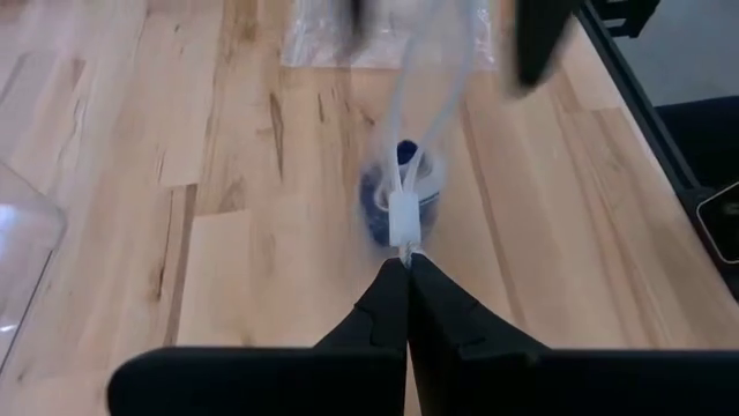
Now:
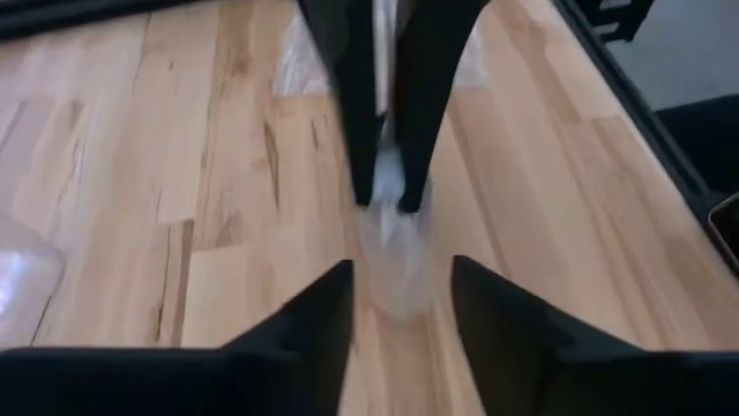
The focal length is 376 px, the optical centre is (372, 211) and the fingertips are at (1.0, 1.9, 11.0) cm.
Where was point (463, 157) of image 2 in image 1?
[467, 141]
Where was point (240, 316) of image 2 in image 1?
[241, 280]
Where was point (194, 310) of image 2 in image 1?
[195, 273]
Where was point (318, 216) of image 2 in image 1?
[320, 186]
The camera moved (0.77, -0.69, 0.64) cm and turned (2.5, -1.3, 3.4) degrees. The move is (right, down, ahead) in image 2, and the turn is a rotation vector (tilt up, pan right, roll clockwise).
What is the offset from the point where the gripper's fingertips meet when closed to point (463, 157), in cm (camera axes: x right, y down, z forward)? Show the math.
Same point in image 1: (467, 141)
Lens distortion: small
With the camera's turn undone = (467, 141) rotated by (-2.5, 1.3, -3.4) degrees = (472, 152)
Parallax in x = 472 − 463 = 9 px, too small to triangulate
Depth by eye ≈ 30.3 cm
Right of the camera = (x − centre x) × depth ÷ focal length = (463 − 372) × 30.3 ÷ 376 = 7.3 cm
Down from the camera = (y − centre y) × depth ÷ focal length = (157 − 211) × 30.3 ÷ 376 = -4.4 cm
Offset = (right, down, depth) − fingertips = (7.3, -4.4, 30.3) − (1.0, 1.9, 11.0) = (6.3, -6.3, 19.3) cm
Between the fingers? no
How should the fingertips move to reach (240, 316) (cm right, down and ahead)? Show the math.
Same point in image 1: (241, 280)
Lens distortion: small
With the camera's turn undone = (241, 280) rotated by (-2.5, 1.3, -3.4) degrees = (254, 304)
Parallax in x = 254 − 240 = 14 px
Pixels from centre = 254 − 372 = -118 px
Depth = (focal length × move right − pixels from centre × move ahead) ÷ parallax = (376 × 0.77 − (-118) × 0.64) ÷ 14 = (289.52 − (-75.52)) ÷ 14 = 365.04 ÷ 14 = 26.1 cm
Right of the camera = (x − centre x) × depth ÷ focal length = (240 − 372) × 26.1 ÷ 376 = -9.2 cm
Down from the camera = (y − centre y) × depth ÷ focal length = (316 − 211) × 26.1 ÷ 376 = 7.3 cm
Offset = (right, down, depth) − fingertips = (-9.2, 7.3, 26.1) − (1.0, 1.9, 11.0) = (-10.2, 5.4, 15.1) cm
Between the fingers? no
